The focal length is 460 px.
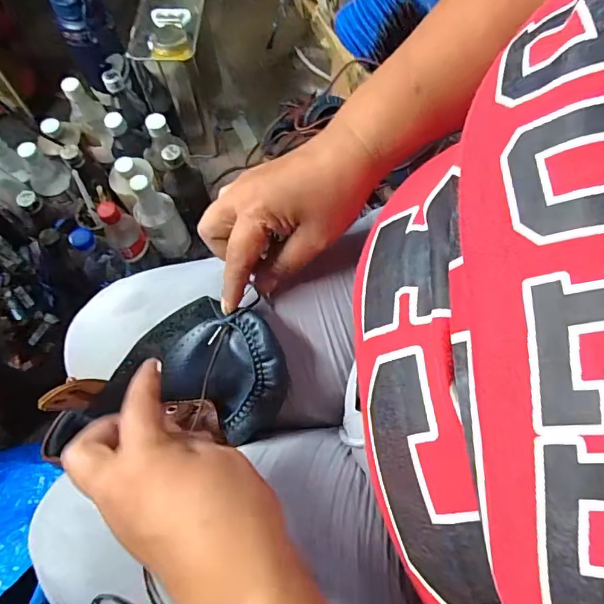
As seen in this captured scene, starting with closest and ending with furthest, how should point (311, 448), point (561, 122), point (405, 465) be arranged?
point (561, 122) → point (405, 465) → point (311, 448)

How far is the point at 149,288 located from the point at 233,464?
0.176m

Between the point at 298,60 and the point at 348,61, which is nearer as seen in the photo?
the point at 348,61

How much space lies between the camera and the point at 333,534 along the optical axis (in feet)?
0.909

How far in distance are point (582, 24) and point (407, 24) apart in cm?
63.6

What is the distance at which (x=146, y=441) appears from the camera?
0.210 meters

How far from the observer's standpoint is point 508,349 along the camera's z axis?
0.151 meters

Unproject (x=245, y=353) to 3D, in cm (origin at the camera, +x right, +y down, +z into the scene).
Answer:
(-4.0, 3.6, 31.9)

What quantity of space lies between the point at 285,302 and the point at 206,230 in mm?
75

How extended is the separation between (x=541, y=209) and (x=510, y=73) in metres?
0.061

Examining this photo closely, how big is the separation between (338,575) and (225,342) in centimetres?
16.1

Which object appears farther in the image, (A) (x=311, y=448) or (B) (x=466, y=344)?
(A) (x=311, y=448)

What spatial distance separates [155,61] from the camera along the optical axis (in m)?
0.737

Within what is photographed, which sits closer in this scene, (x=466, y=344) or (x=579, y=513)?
(x=579, y=513)

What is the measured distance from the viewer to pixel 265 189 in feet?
0.925

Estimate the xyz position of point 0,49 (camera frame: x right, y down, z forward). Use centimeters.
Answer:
(-69.0, -57.7, 105.5)

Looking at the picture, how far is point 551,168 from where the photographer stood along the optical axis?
0.483 feet

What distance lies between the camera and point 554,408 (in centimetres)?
13.5

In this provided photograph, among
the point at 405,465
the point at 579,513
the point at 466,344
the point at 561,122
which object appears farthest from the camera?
the point at 405,465

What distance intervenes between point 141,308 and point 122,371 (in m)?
0.047

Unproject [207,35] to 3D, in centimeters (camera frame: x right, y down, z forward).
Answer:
(-21.5, -60.3, 105.8)

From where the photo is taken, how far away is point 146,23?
2.465ft

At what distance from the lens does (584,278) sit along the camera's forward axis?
0.135 m
